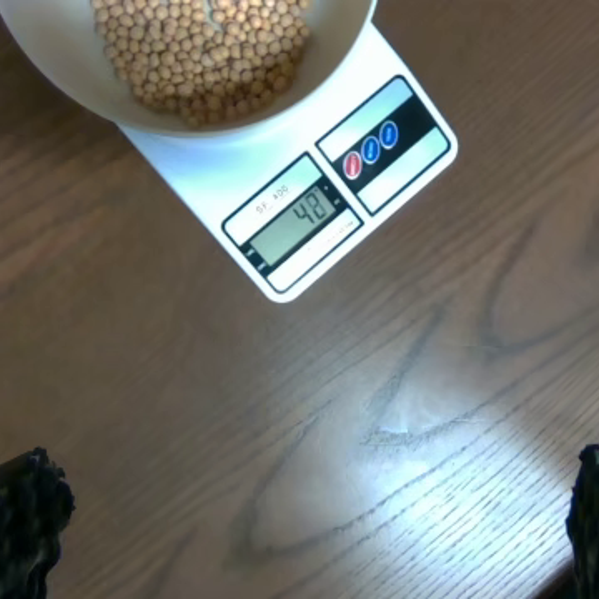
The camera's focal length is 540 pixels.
Straight-line range from the fingertips to the bowl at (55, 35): 24.9 centimeters.
The side of the gripper that the small white rectangular scale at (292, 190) is on is the left.
The approach depth from the fingertips to the small white rectangular scale is about 24.2 centimeters.
